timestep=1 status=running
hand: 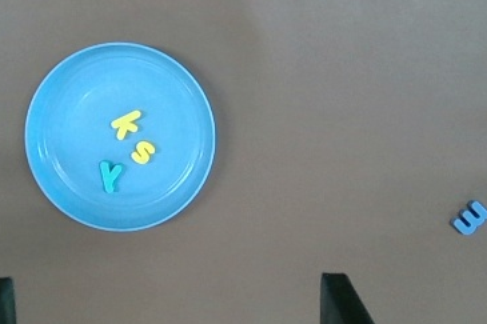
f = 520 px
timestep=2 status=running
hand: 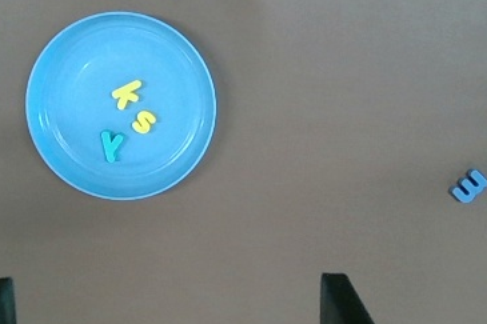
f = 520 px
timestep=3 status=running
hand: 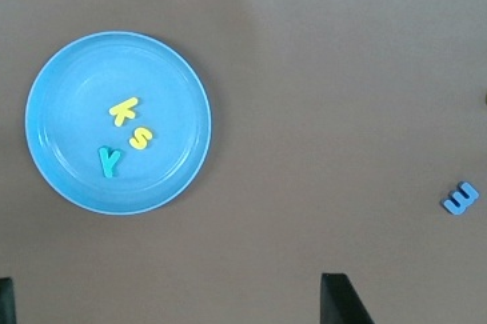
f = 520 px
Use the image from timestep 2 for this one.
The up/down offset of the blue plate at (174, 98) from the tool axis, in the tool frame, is 19mm up.
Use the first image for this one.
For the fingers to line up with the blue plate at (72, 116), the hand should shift 130mm left.
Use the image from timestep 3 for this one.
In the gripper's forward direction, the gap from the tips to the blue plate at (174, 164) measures 405mm.
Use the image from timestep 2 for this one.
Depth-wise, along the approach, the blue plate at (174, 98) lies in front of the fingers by 394mm.
